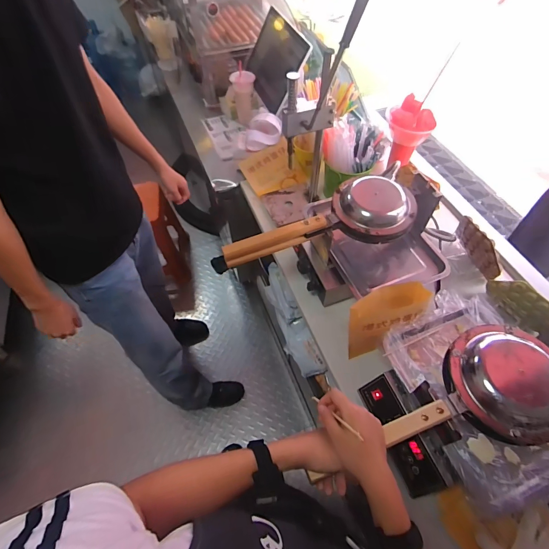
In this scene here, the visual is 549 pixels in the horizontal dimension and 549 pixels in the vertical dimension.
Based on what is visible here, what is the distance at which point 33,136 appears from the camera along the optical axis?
0.609 meters

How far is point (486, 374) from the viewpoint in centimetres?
54.7

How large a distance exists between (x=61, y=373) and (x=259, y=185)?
133.5cm

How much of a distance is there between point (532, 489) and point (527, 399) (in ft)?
0.626

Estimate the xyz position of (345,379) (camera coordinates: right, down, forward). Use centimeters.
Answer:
(16.7, 24.6, 79.6)

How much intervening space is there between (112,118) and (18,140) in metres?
0.292

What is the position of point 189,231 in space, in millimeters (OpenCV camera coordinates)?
(-498, -251, 1995)

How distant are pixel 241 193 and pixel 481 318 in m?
0.835

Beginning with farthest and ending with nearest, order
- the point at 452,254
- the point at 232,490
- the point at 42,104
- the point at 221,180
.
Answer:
the point at 221,180 > the point at 452,254 > the point at 42,104 > the point at 232,490

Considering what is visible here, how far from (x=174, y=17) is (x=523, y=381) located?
6.513ft

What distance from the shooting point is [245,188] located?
45.95 inches

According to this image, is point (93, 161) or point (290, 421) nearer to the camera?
point (93, 161)

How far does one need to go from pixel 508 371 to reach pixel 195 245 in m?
1.722

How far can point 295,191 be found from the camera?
113.6 cm

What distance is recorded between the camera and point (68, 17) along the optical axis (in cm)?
65.9

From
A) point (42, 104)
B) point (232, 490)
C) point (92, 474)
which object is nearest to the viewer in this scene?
point (232, 490)

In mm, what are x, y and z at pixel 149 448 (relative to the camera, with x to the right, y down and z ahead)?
(-543, 754, 1474)

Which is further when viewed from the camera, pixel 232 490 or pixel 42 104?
pixel 42 104

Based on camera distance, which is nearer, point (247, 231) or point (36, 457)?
point (247, 231)

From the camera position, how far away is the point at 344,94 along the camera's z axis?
3.659 ft

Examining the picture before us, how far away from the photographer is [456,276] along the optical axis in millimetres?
958

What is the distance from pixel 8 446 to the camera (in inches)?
58.80

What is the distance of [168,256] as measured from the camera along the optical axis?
1.743 meters
